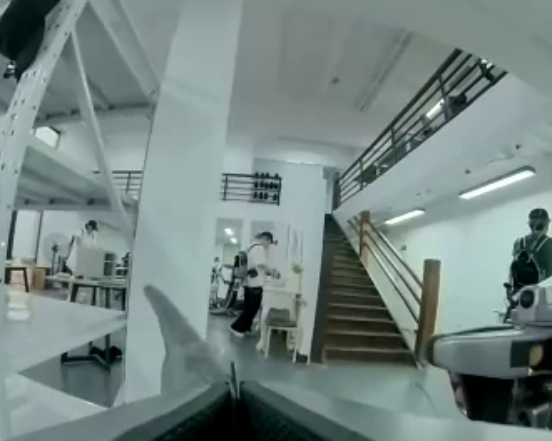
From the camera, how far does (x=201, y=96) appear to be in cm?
86.4

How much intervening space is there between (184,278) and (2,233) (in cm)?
51.2

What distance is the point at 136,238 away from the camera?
687 millimetres

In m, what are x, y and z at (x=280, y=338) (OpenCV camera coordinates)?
(0.097, 1.604, 3.251)

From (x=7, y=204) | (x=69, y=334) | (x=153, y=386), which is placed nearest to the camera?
(x=7, y=204)

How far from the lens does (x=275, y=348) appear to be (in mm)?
3040

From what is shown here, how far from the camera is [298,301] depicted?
3.01 meters

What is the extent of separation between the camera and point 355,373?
2531 mm

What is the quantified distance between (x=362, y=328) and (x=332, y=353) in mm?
776

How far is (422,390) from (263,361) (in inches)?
69.75

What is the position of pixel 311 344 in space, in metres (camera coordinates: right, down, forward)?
(0.463, 1.439, 2.769)

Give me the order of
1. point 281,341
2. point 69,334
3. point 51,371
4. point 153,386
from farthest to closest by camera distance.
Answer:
point 281,341 → point 51,371 → point 153,386 → point 69,334

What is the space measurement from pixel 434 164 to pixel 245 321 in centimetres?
340.6

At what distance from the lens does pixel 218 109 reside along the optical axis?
882mm

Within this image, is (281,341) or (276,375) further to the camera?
(281,341)

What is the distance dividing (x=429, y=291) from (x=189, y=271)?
3.54 metres

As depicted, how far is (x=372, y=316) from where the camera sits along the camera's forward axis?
3737 mm

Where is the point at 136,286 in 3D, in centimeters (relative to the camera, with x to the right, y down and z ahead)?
(-41.2, 18.9, 65.8)

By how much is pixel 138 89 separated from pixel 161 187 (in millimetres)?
394

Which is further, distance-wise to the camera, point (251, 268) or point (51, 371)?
point (251, 268)

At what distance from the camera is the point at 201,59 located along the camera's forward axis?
898 mm

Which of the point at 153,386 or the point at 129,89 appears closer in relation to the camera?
the point at 153,386

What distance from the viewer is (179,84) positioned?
2.759 ft
